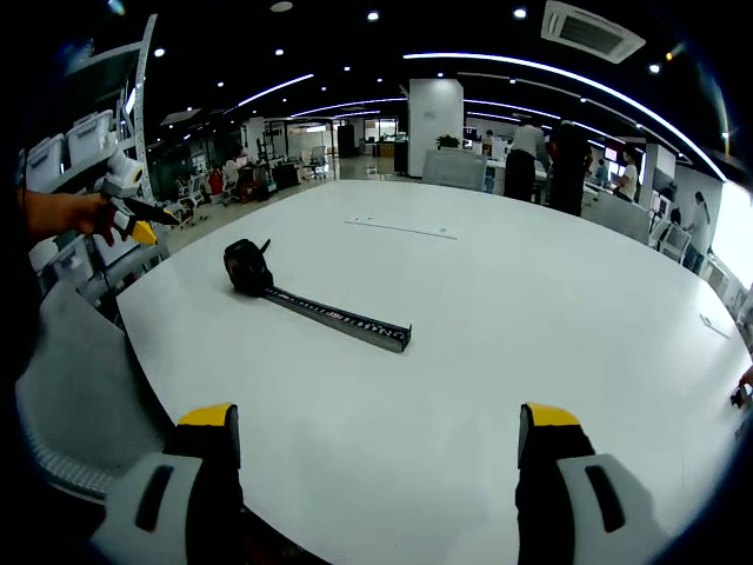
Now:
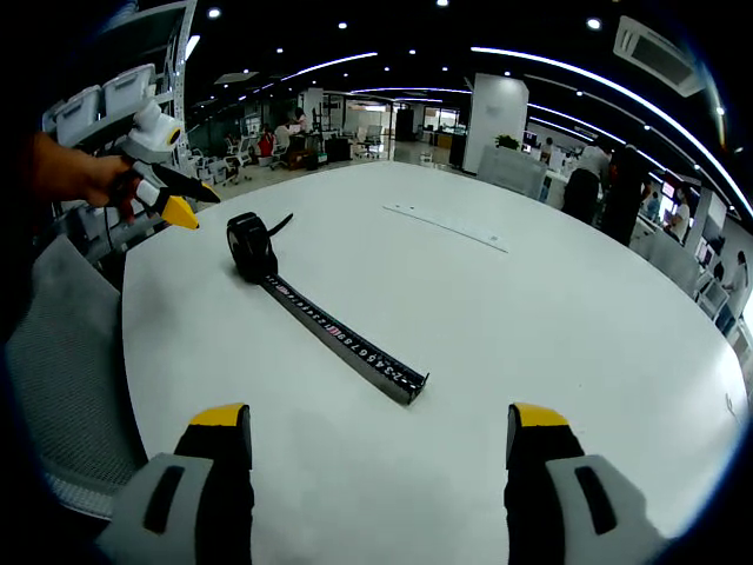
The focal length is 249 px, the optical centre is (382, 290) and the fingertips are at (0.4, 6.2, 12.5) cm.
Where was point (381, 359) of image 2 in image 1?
[374, 325]
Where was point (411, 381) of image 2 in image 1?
[400, 334]
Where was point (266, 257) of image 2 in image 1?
[263, 274]
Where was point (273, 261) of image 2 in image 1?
[269, 276]
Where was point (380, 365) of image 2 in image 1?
[375, 329]
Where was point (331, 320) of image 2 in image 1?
[329, 309]
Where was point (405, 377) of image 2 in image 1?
[395, 332]
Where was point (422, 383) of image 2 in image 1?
[408, 333]
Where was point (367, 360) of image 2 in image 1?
[365, 328]
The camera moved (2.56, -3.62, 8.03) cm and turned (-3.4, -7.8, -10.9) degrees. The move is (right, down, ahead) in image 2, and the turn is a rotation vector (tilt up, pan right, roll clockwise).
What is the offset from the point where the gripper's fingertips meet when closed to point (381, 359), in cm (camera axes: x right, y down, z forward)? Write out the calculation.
Match in image 1: (374, 325)
Lens distortion: small
Without the rotation = (374, 325) rotated by (3.4, 7.8, 10.9) degrees = (403, 311)
Parallax in y = 311 - 359 = -48 px
Pixels from centre = 311 - 290 = 21 px
Depth = (focal length * move down - pixels from centre * move ahead) / parallax = (249 * (-3.62) - 21 * 8.03) / (-48) = (-901.38 - 168.63) / (-48) = -1070.01 / (-48) = 22.3 cm
Right of the camera = (x - centre x) * depth / focal length = (381 - 382) * 22.3 / 249 = -0.1 cm
Down from the camera = (y - centre y) * depth / focal length = (359 - 290) * 22.3 / 249 = 6.2 cm
From the fingertips = (right, down, depth) - fingertips = (-0.1, 6.2, 22.3) - (0.4, 6.2, 12.5) = (-0.5, 0.0, 9.8) cm
Between the fingers? no
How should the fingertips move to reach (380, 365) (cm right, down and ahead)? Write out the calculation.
Match in image 1: (375, 329)
Lens distortion: small
Without the rotation = (375, 329) rotated by (3.4, 7.8, 10.9) degrees = (403, 315)
Parallax in y = 315 - 365 = -50 px
Pixels from centre = 315 - 290 = 25 px
Depth = (focal length * move down - pixels from centre * move ahead) / parallax = (249 * (-3.62) - 25 * 8.03) / (-50) = (-901.38 - 200.75) / (-50) = -1102.13 / (-50) = 22.0 cm
Right of the camera: about -0.2 cm
Down from the camera: about 6.8 cm
From the fingertips = (right, down, depth) - fingertips = (-0.2, 6.8, 22.0) - (0.4, 6.2, 12.5) = (-0.6, 0.6, 9.5) cm
Between the fingers? no
